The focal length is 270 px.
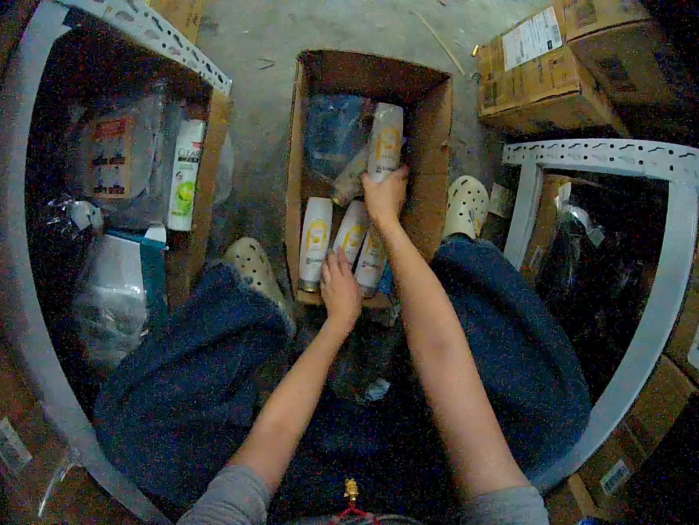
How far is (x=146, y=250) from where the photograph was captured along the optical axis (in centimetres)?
32.6

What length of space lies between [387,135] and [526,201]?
308 mm

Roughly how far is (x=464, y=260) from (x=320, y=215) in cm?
27.7

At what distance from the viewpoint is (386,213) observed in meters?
0.386

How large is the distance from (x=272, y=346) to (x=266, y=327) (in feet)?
0.122

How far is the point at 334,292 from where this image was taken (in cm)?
45.1

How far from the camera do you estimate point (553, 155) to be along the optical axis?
1.172 feet

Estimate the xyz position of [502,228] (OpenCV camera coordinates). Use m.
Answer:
(0.331, -0.076, 0.512)

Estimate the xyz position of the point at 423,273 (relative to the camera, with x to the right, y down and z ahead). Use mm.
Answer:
(87, 12, 309)

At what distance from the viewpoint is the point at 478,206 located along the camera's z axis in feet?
1.649

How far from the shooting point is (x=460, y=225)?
492mm

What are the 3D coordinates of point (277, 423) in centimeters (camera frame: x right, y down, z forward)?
(-8.2, 19.0, 26.8)

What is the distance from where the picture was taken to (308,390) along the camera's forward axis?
0.315 metres

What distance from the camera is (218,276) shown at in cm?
42.3

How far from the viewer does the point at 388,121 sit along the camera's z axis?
41.0 centimetres
